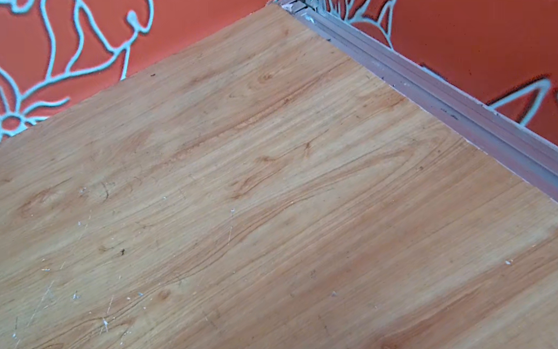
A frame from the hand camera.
Please report the distance between the lens and point <311, 93>. Give it in millimeters. 379 mm.
Need depth of point <477, 42> from the camera. Give it in millimeters. 360 mm.
Distance of point <10, 152> from the lens in millimeters? 442 mm.
